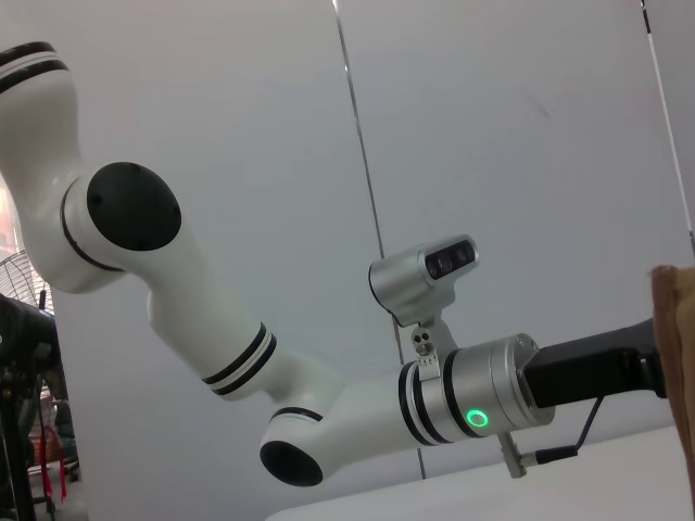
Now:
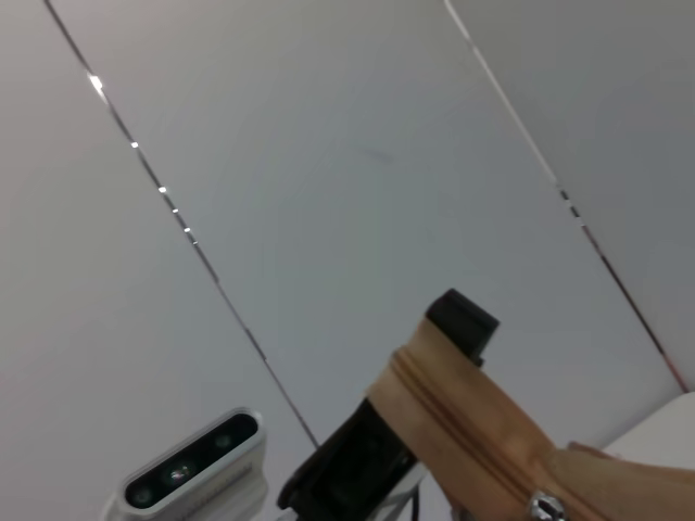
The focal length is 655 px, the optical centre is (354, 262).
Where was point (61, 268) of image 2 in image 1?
[245, 103]
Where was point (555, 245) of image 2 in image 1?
[664, 247]
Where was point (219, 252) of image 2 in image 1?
[377, 140]
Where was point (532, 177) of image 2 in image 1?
[667, 181]
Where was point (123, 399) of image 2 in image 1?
[254, 230]
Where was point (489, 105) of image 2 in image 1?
[652, 105]
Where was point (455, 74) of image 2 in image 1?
[633, 67]
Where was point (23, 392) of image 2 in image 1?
[178, 191]
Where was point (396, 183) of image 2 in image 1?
[547, 141]
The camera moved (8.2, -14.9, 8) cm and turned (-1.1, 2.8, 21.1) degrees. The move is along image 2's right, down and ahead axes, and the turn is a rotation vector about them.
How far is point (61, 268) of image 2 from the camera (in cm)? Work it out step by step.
Match in image 1: (245, 103)
Lens distortion: small
With the camera's turn undone = (245, 103) rotated by (1.1, -2.8, -21.1) degrees = (159, 145)
Disparity in y = 145 − 268 = -123 px
Pixels from centre = 145 − 262 = -117 px
Depth = (focal length × move down − pixels from centre × move ahead) / disparity = (655 × (-14.9) − (-117) × 8) / (-123) = (-9759.5 − (-936)) / (-123) = -8823.5 / (-123) = 71.7 cm
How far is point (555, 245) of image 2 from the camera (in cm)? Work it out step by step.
Match in image 1: (664, 247)
Lens distortion: small
With the camera's turn undone = (664, 247) rotated by (1.1, -2.8, -21.1) degrees = (599, 132)
Disparity in y = 132 − 245 = -113 px
Pixels from centre = 132 − 262 = -130 px
Depth = (focal length × move down − pixels from centre × move ahead) / disparity = (655 × (-14.9) − (-130) × 8) / (-113) = (-9759.5 − (-1040)) / (-113) = -8719.5 / (-113) = 77.2 cm
